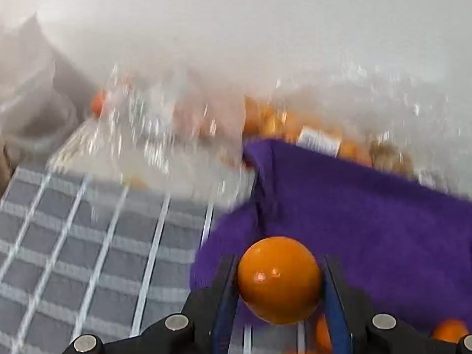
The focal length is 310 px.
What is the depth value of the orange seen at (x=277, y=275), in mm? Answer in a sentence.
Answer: From the viewpoint of this photo, the orange seen at (x=277, y=275) is 101 mm away.
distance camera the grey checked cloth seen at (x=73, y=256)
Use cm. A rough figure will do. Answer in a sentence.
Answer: In camera coordinates, the grey checked cloth seen at (x=73, y=256) has a depth of 21 cm.
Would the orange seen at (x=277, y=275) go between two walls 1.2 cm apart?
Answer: no
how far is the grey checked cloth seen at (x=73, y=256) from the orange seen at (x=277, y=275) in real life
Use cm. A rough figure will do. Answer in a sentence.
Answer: The distance separating the orange seen at (x=277, y=275) and the grey checked cloth seen at (x=73, y=256) is roughly 20 cm.
